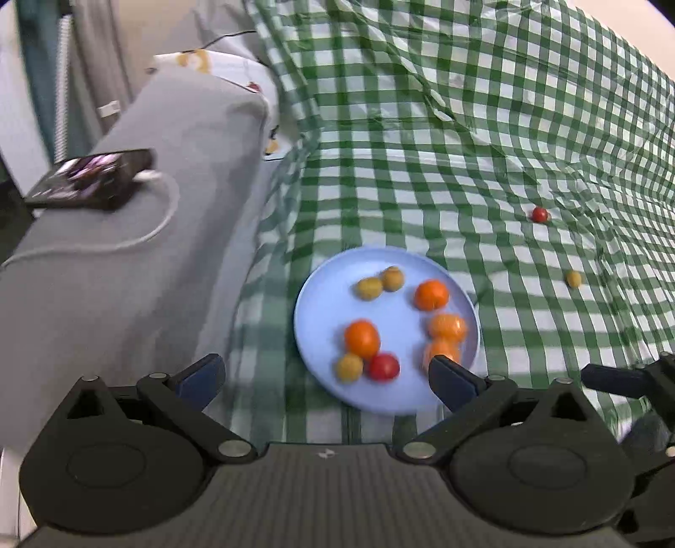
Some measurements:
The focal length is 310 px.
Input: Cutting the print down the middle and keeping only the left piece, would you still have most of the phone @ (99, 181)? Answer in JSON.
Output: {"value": "yes"}
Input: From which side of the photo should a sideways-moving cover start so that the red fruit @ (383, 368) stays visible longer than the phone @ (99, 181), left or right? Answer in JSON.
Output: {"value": "left"}
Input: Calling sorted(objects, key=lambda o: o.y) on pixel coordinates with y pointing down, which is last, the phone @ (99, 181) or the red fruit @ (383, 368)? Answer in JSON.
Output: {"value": "the red fruit"}
